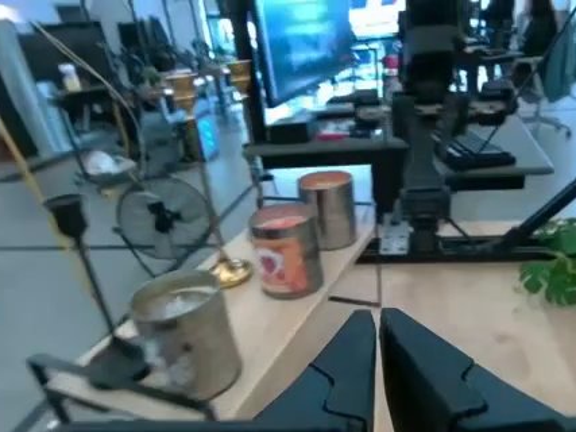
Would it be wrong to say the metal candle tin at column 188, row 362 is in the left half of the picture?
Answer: No
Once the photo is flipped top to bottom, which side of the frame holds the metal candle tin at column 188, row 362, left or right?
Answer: Left
